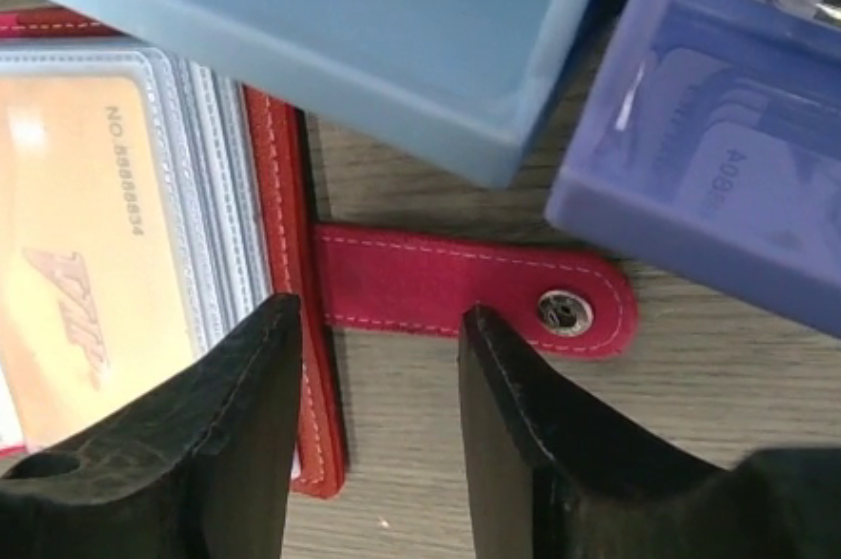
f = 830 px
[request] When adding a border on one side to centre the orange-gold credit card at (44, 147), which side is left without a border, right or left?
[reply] right
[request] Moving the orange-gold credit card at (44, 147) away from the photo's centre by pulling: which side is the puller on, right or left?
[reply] left
